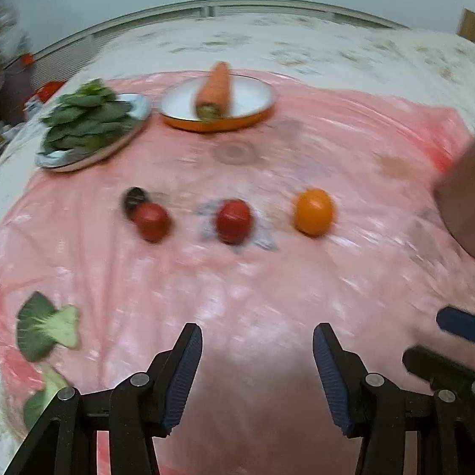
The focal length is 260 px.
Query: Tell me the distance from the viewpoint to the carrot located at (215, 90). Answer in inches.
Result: 10.7 inches
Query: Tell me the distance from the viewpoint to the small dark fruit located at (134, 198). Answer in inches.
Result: 8.3 inches
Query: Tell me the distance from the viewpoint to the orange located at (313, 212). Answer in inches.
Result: 8.2 inches
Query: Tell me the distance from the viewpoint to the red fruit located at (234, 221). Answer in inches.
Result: 8.0 inches
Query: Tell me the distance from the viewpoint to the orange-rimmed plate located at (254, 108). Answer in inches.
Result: 12.3 inches
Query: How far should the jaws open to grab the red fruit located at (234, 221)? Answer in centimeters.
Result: 3.4 centimeters
